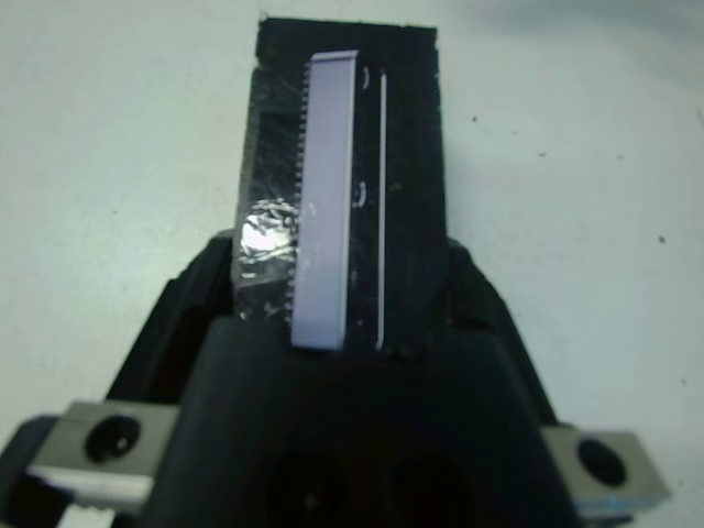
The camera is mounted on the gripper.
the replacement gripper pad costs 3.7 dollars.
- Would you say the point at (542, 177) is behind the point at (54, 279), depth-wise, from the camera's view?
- Yes.
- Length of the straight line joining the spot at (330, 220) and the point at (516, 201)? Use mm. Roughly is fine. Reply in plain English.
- The distance from the spot at (330, 220) to the point at (516, 201) is 99 millimeters.
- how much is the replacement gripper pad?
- 3.7 dollars
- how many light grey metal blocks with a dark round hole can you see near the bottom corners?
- there are two of them.
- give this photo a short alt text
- black gripper holding a dark rectangular object
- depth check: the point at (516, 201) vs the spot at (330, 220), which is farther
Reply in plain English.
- Between the point at (516, 201) and the spot at (330, 220), the object deeper in the scene is the point at (516, 201).
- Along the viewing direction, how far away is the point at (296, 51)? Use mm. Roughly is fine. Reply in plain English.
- The point at (296, 51) lies at roughly 102 millimeters from the camera.
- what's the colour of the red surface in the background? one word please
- white
